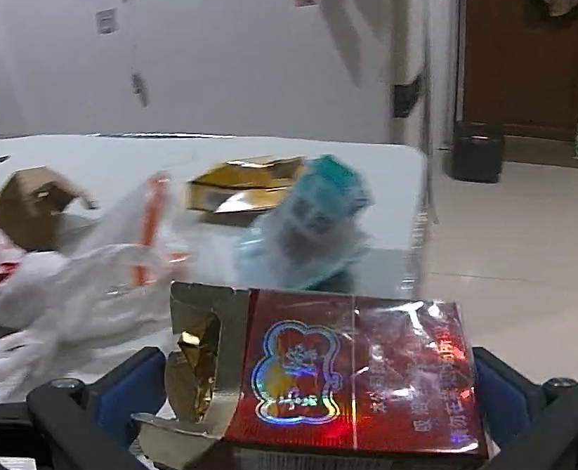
viewer distance to the point at (x=347, y=323): 13.0 centimeters
estimated depth of the point at (x=193, y=369): 12.6 centimeters
sensor-to-point at (x=555, y=157) distance: 269.4 centimeters
farther from lens, the point at (x=194, y=155) or the point at (x=442, y=161): the point at (x=442, y=161)
the point at (x=473, y=289) camera distance: 162.8 centimeters
depth at the point at (x=406, y=315): 13.3 centimeters
true distance the point at (x=442, y=161) to the point at (x=193, y=369): 268.0 centimeters
